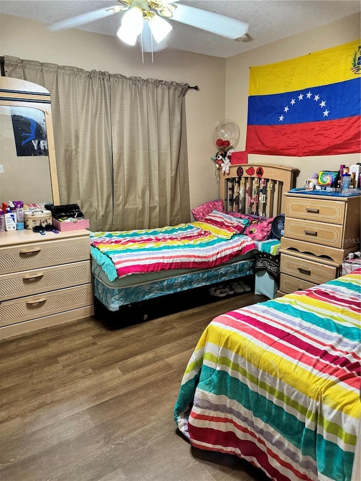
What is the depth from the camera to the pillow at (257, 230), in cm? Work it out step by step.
Opposite edges: (244, 233), (271, 228)
Real size across the view ≈ 28.3 cm
Size in pixels = √((271 - 244)² + (233 - 228)²) = 27 px
Focal length ≈ 340 px
Depth = focal length × real size / size in pixels = 340 × 28.3 / 27 = 356.4 cm
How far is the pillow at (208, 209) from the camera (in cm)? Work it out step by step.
Opposite edges: (192, 215), (223, 203)
Real size across the view ≈ 40.7 cm
Size in pixels = √((223 - 192)² + (215 - 203)²) = 33 px
Depth = focal length × real size / size in pixels = 340 × 40.7 / 33 = 419.3 cm
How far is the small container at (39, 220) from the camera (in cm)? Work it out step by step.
Opposite edges: (24, 219), (52, 219)
Real size across the view ≈ 24.2 cm
Size in pixels = 52 - 24 = 28 px
Depth = focal length × real size / size in pixels = 340 × 24.2 / 28 = 293.9 cm
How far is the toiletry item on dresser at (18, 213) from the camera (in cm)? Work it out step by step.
Opposite edges: (17, 200), (22, 230)
Real size across the view ≈ 26.0 cm
Size in pixels = √((22 - 17)² + (230 - 200)²) = 30 px
Depth = focal length × real size / size in pixels = 340 × 26.0 / 30 = 294.7 cm
